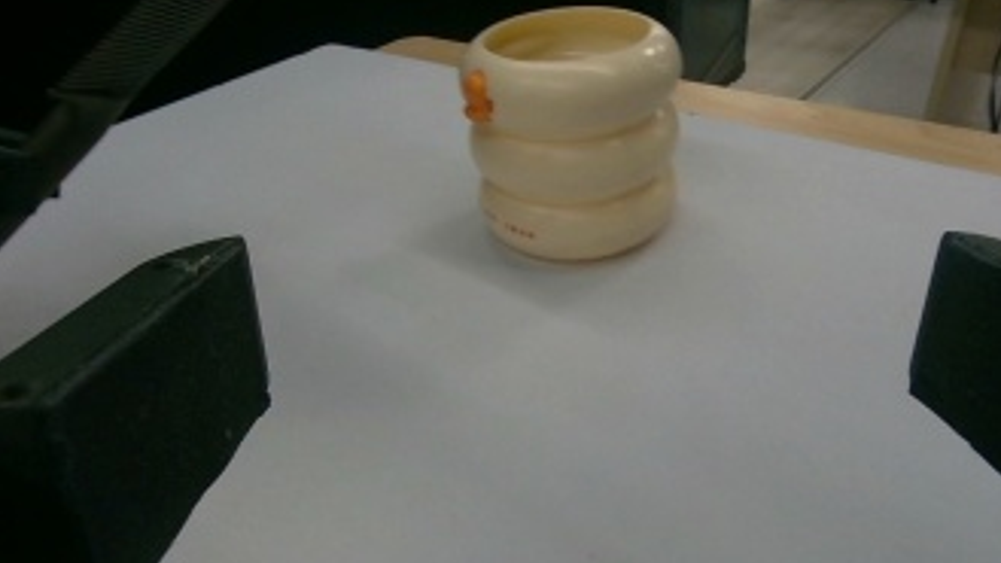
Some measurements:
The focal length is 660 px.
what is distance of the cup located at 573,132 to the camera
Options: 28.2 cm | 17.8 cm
28.2 cm

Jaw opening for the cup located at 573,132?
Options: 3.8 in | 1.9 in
3.8 in

